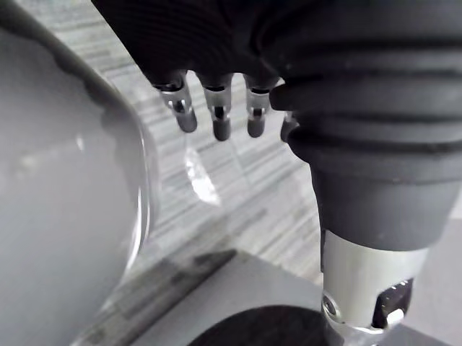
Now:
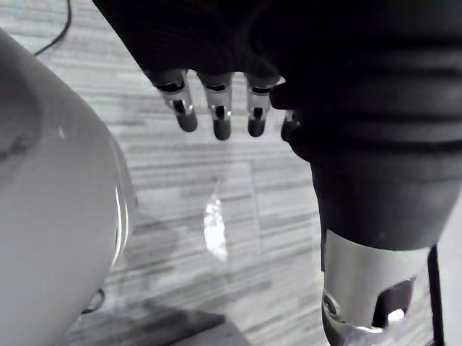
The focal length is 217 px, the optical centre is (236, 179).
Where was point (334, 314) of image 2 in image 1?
on the gripper
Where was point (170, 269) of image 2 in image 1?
[172, 228]
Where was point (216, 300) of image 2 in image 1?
[224, 238]
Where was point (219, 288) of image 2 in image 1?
[223, 229]
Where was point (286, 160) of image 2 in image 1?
hidden
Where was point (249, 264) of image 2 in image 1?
[242, 200]
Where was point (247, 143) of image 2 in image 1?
hidden
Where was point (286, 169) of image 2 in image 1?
hidden
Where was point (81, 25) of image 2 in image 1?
out of view
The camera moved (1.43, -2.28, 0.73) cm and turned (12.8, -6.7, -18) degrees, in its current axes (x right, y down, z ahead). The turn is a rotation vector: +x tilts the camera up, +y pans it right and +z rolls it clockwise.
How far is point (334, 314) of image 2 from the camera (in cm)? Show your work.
Same point in image 1: it moves with the camera, so can't triangulate
Depth by eye ~ 8.8 cm
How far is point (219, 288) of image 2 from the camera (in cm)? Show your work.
Same point in image 1: (223, 229)
Lens distortion: small
Corrected for the turn = (223, 229) rotated by (-12.8, 6.7, 18) degrees = (224, 280)
Parallax in y = 280 - 288 = -8 px, too small to triangulate
Depth by eye ~ 64.7 cm
